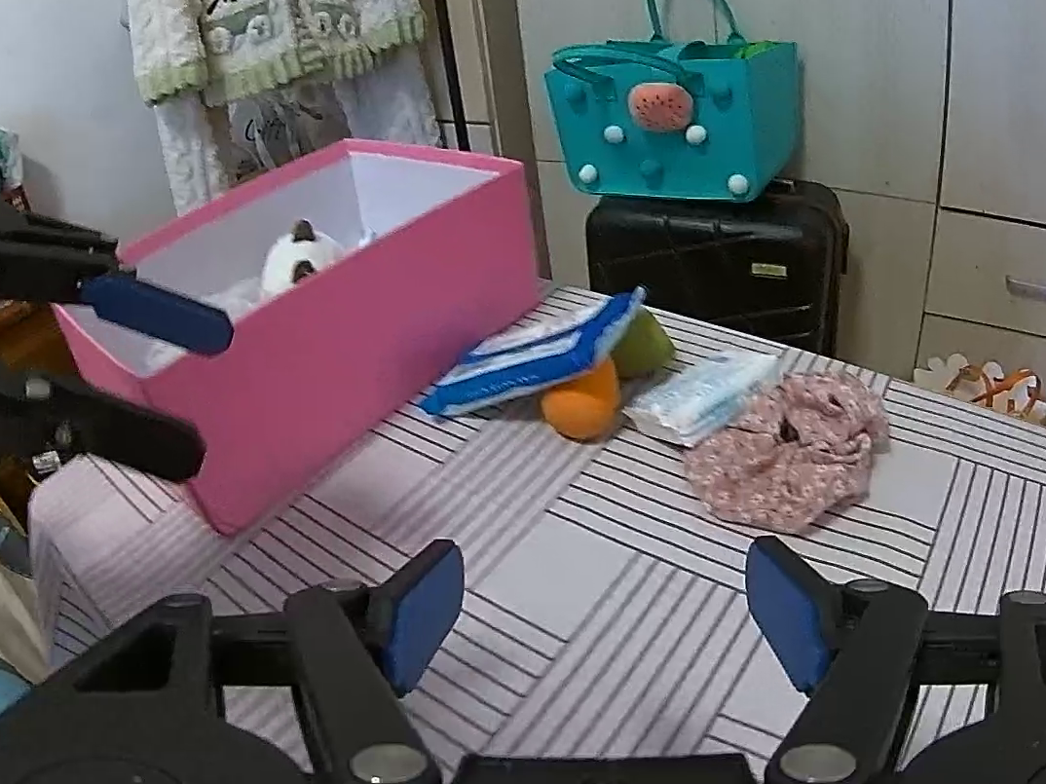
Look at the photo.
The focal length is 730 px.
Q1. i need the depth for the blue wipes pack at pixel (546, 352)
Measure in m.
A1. 0.387

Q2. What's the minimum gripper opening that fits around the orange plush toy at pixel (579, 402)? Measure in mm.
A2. 44

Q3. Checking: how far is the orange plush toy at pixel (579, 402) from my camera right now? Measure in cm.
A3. 38.8

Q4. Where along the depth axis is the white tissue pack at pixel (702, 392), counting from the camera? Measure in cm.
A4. 38.4

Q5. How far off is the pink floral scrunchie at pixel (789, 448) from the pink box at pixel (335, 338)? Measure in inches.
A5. 9.9

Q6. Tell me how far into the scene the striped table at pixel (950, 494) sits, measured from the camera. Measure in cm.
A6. 34.8

